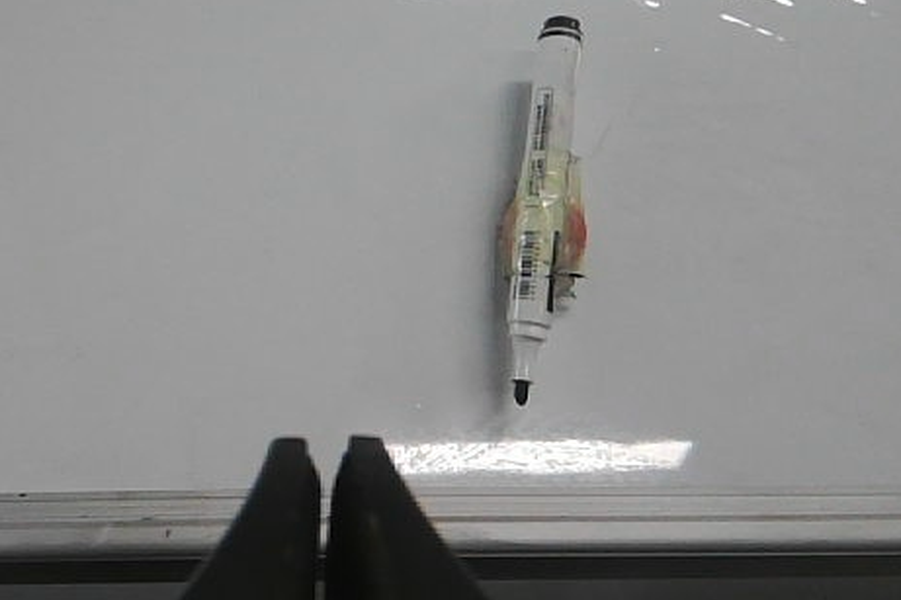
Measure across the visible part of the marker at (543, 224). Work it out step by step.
Physical size ≈ 11.2 cm
Endpoints: (543, 30), (543, 344)
Size in pixels = 344 - 30 = 314 px
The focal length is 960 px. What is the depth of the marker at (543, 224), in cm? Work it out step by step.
Depth = focal length * physical size / size in pixels = 960 * 11.2 / 314 = 34.2 cm
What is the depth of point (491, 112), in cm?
36.2
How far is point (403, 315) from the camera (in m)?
0.339
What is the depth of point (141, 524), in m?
0.316
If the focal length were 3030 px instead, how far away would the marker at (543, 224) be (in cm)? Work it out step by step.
Depth = focal length * physical size / size in pixels = 3030 * 11.2 / 314 = 108.1 cm
